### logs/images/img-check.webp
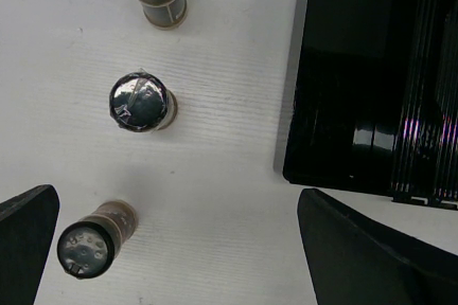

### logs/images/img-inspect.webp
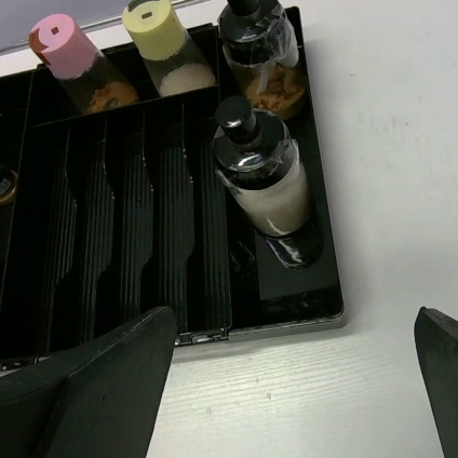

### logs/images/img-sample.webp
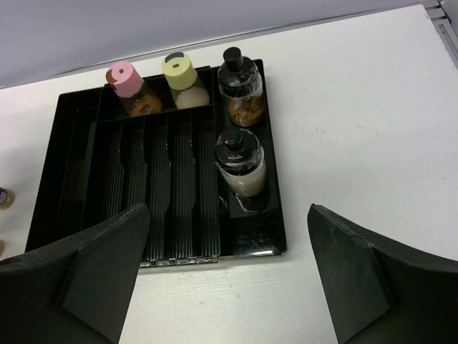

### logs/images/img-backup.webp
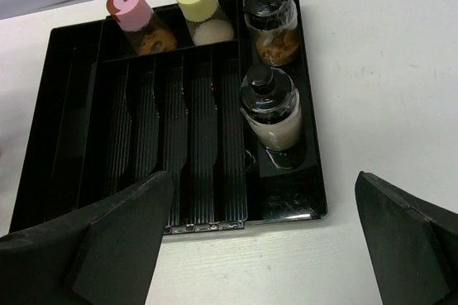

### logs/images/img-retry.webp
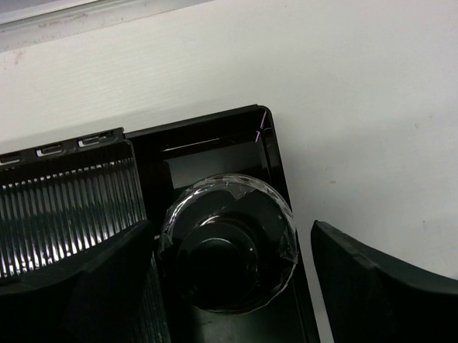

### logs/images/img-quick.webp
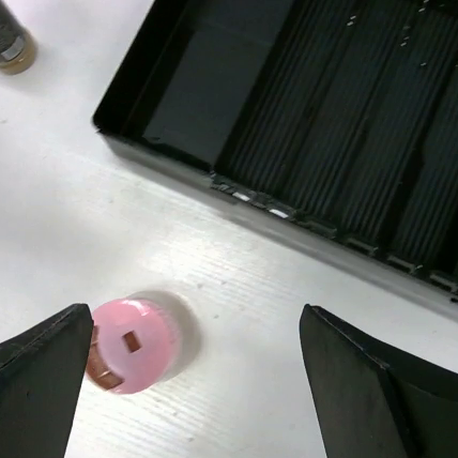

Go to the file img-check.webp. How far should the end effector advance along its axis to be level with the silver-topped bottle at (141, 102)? 120 mm
